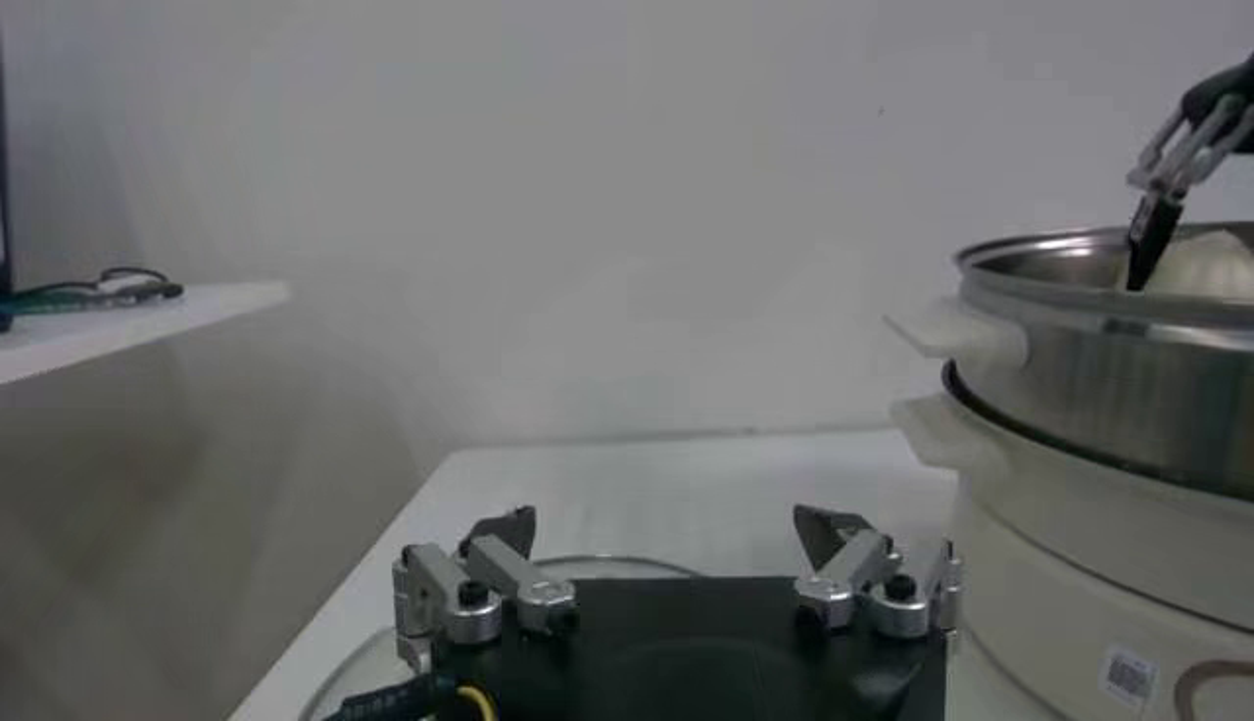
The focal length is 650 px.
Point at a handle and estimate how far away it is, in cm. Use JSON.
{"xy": [947, 330], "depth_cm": 31.3}
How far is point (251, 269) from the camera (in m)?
0.697
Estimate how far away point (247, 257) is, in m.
0.692
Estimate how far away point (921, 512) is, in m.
0.524
